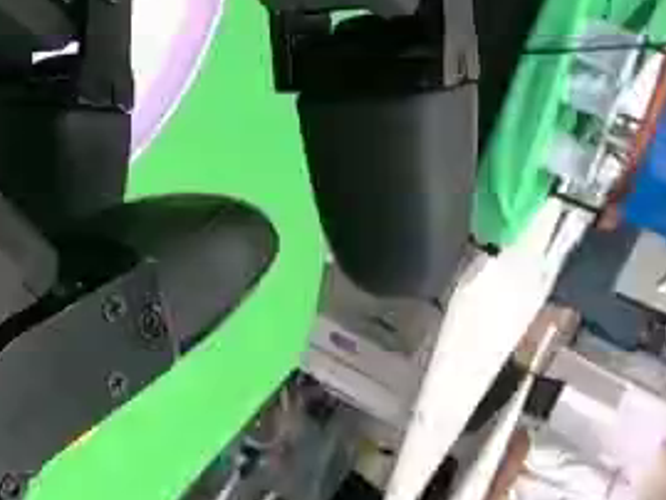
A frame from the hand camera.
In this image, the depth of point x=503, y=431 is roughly 10.3 feet.
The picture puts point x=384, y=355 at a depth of 5.1 feet.
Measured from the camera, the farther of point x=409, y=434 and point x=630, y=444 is point x=630, y=444.
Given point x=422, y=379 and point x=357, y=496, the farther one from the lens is point x=357, y=496.
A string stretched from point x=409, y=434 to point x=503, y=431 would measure 5.7 feet.
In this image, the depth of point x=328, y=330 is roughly 5.3 feet.
